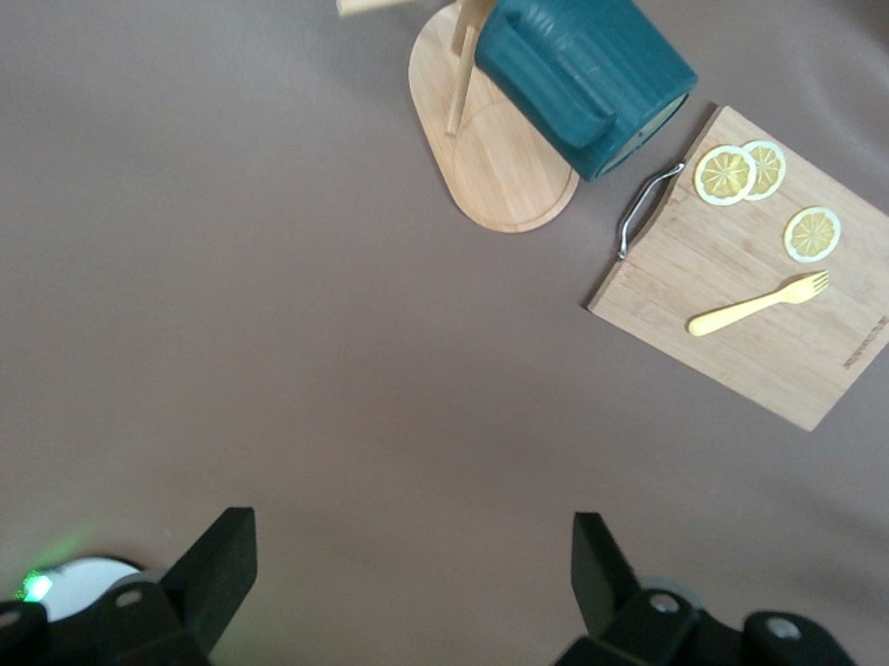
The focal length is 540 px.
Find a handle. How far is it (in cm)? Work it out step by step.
Position in the image: (720, 318)
Opposite edges: (688, 330), (778, 294)
Size in the image = sqrt((778 - 688)^2 + (330 - 294)^2) = 97 px
Physical size ≈ 10.5 cm
Depth = focal length * physical size / size in the image = 540 * 10.5 / 97 = 58.5 cm
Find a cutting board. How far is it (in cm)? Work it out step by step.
Position in the image: (702, 257)
Opposite edges: (705, 374), (832, 180)
Size in the image = sqrt((832 - 705)^2 + (374 - 180)^2) = 232 px
Physical size ≈ 23.8 cm
Depth = focal length * physical size / size in the image = 540 * 23.8 / 232 = 55.4 cm
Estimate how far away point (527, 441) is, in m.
0.644
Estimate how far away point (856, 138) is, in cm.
54.3
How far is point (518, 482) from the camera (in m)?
0.662
